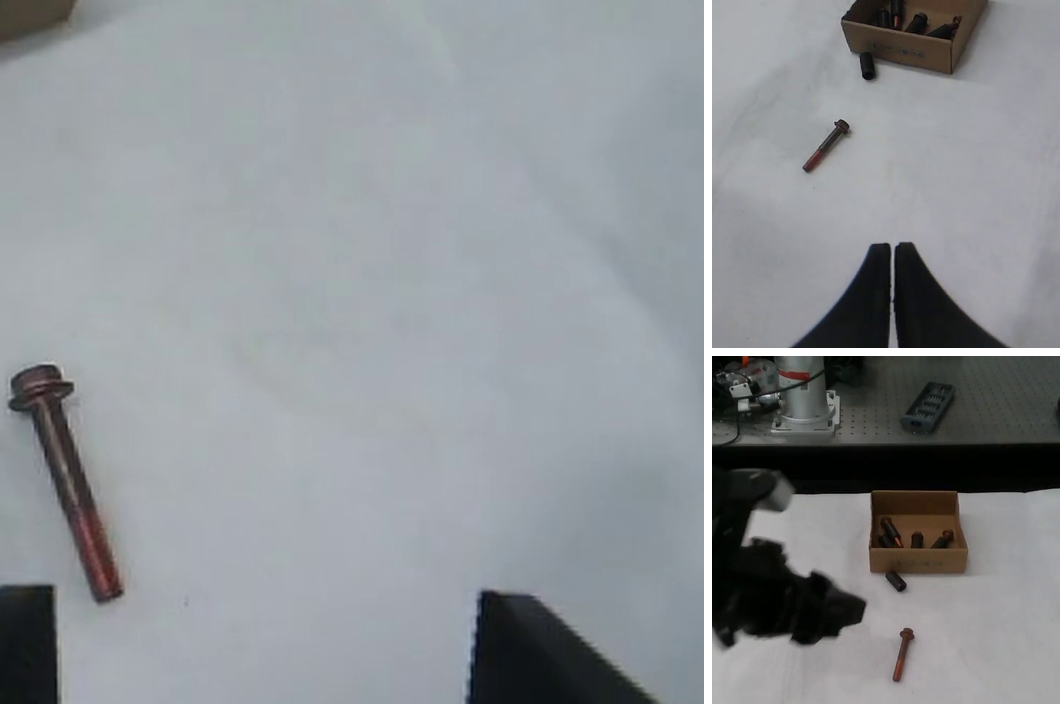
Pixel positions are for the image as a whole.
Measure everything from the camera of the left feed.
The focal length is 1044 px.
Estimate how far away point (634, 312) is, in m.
0.45
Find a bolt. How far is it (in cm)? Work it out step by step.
Pixel: (67, 482)
Edges: (34, 368), (87, 582)
Size in pixels = √((87 - 34)² + (582 - 368)²) = 220 px
Actual size ≈ 6.6 cm
Distance = focal length × actual size / size in pixels = 1044 × 6.6 / 220 = 31.3 cm
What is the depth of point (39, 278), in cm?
34.4
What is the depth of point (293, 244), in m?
0.39
